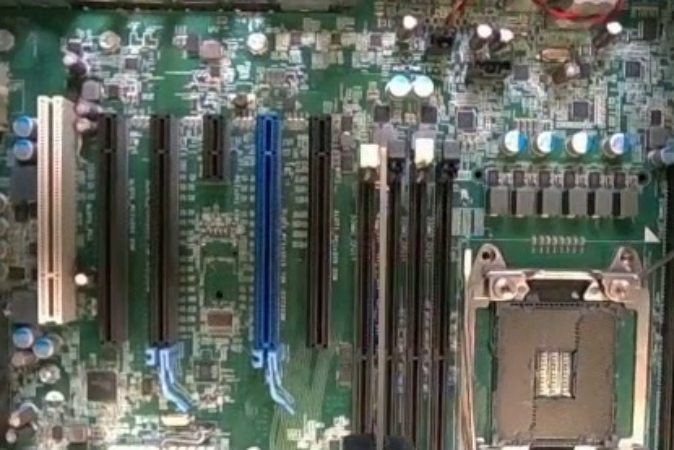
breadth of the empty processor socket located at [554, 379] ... 4.9 centimetres
